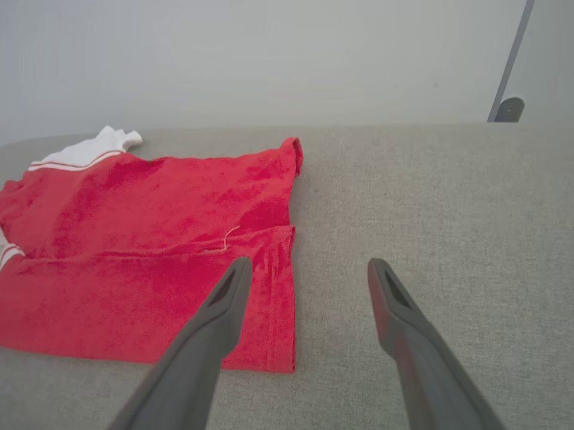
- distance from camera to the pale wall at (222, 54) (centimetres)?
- Around 54.5cm.
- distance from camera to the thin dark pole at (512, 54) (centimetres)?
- Around 44.7cm.
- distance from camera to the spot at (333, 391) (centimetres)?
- Around 17.7cm.
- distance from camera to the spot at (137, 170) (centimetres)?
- Around 36.3cm.
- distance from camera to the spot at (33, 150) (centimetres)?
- Around 50.6cm.
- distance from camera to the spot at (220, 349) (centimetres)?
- Around 7.8cm.
